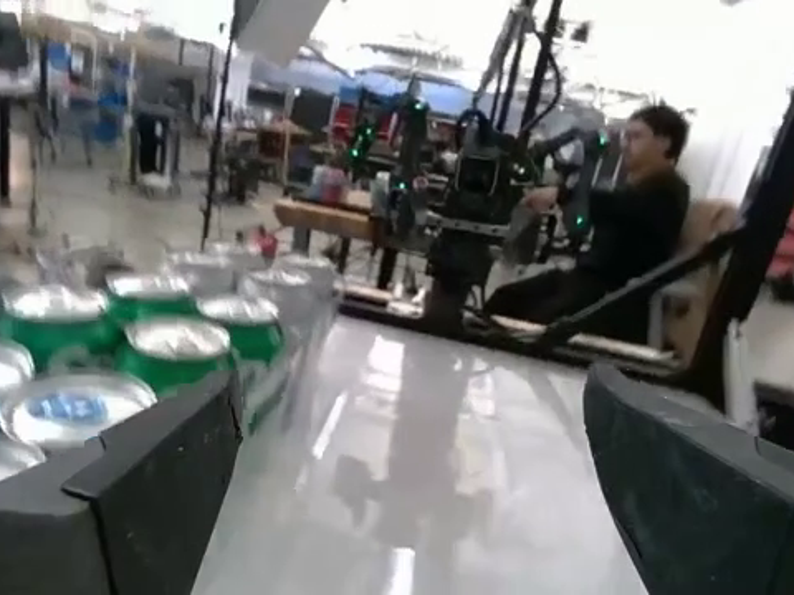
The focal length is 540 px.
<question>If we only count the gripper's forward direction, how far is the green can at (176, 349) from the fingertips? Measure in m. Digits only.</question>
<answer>0.159</answer>
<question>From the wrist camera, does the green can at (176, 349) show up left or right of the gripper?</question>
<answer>left</answer>
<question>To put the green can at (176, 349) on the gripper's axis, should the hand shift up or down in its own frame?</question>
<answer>down</answer>
